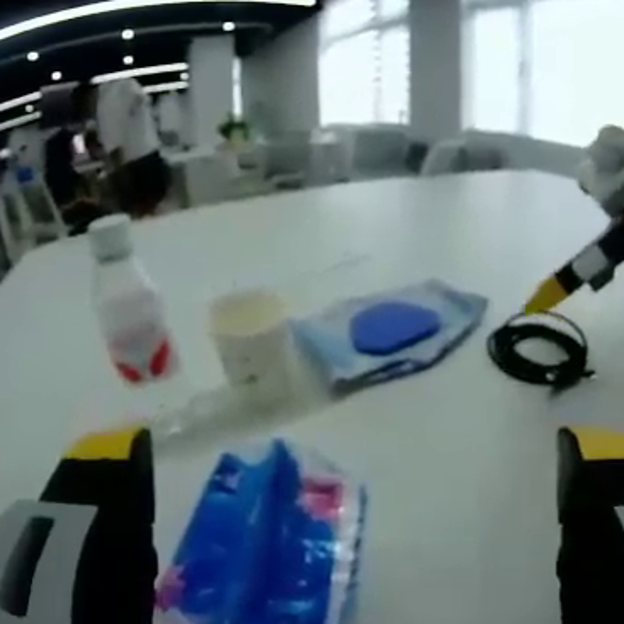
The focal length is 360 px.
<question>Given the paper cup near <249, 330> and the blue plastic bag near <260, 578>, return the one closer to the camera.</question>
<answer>the blue plastic bag</answer>
